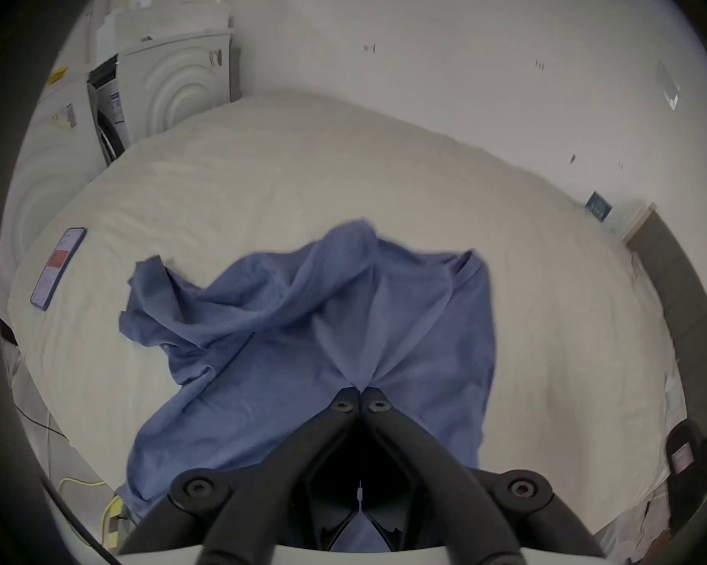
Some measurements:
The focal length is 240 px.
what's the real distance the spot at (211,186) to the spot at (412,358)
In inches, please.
15.1 inches.
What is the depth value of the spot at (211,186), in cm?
32.2 centimetres.
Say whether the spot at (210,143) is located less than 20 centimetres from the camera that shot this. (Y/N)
N.
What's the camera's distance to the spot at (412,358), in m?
0.220 metres.
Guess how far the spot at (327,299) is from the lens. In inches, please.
9.4 inches.
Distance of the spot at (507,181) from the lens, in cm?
58.9 centimetres.
